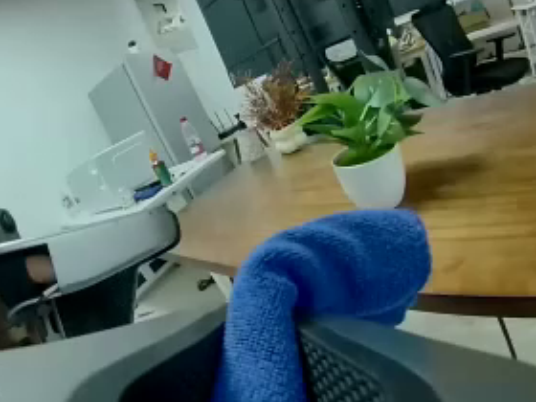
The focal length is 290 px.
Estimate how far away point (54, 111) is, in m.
1.76
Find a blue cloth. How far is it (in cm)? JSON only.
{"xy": [358, 265], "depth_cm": 10.3}
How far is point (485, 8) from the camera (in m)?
2.54
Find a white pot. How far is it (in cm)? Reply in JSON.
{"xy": [376, 184], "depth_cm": 35.9}
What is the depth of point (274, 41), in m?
1.18
